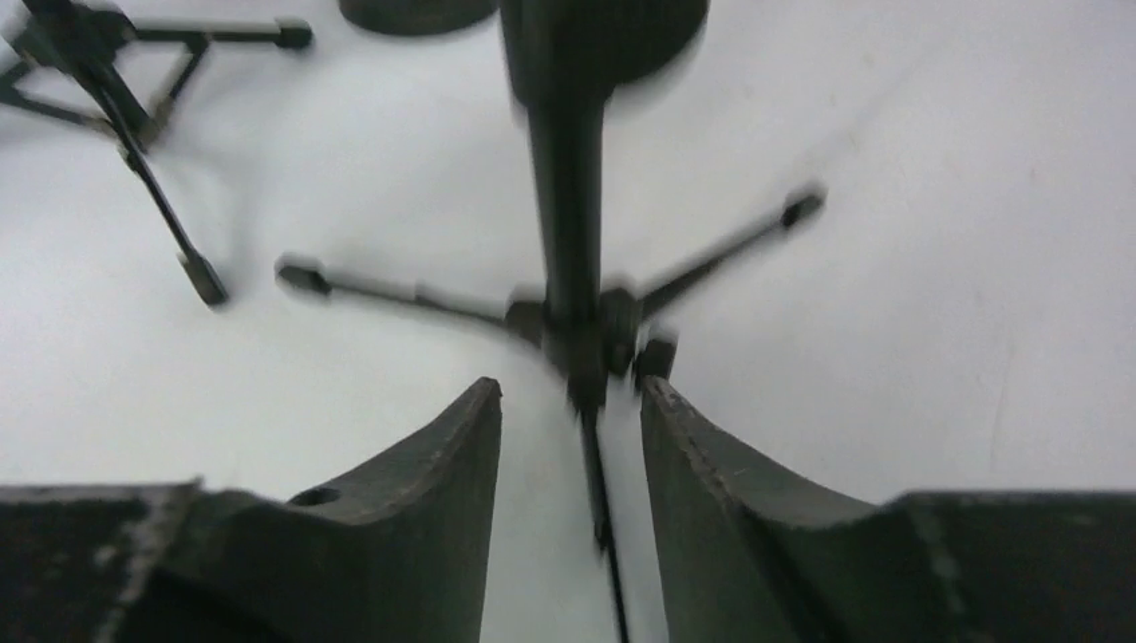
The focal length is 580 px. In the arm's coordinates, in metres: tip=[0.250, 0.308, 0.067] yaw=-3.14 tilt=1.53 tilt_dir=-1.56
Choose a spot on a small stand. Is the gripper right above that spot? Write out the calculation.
Small stand: pixel (73, 39)
Going straight down, the gripper lands at: (573, 476)
Offset right in the picture ≈ -0.201 m
Offset up in the picture ≈ 0.151 m
Picture right, in the arm's axes = (cos(yaw), sin(yaw)) = (cos(-3.14), sin(-3.14)) = (-1.000, -0.002)
Picture up, in the arm's axes = (-sin(yaw), cos(yaw)) = (0.002, -1.000)
Move = offset right × picture right + offset up × picture up = -0.201 × (-1.000, -0.002) + 0.151 × (0.002, -1.000) = (0.201, -0.151) m
Target = tip + move = (0.250, 0.308) + (0.201, -0.151) = (0.451, 0.157) m
Distance to move = √(0.201² + (-0.151)²) = 0.251 m
Lined up (within 0.02 m)? 0.251 ≥ 0.02, so no
